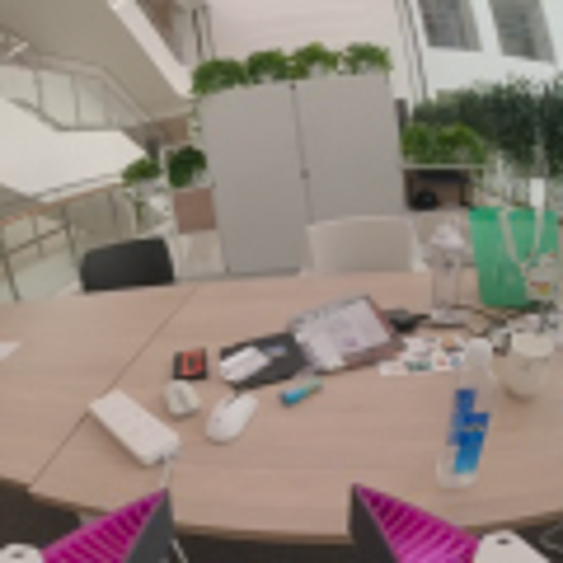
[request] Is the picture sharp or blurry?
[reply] It is blurry, with fine details smeared out.
[request] Seen from the camera, which is farther off, the small blue bottle near (466, 424) or the point at (335, 424)?
[reply] the point at (335, 424)
[request] Quick one: depth of the long oval wooden table near (16, 387) in cm?
[reply] approximately 87.9 cm
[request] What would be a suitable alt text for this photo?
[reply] A wooden table scattered with small items, with chairs, a tall cabinet and green plants behind it.
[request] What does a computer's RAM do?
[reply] It temporarily holds the data and programs the computer is currently using.
[request] What's the 3D distance the long oval wooden table near (16, 387) to the point at (372, 260) in cm?
[reply] approximately 122.7 cm
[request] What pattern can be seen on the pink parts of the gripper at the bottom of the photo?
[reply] They have a row of parallel ridges or stripes.
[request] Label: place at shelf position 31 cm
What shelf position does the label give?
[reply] 31 cm
[request] Please tell me the depth of the white cabinet near (307, 166) as seen from the camera. (in cm)
[reply] approximately 319.9 cm
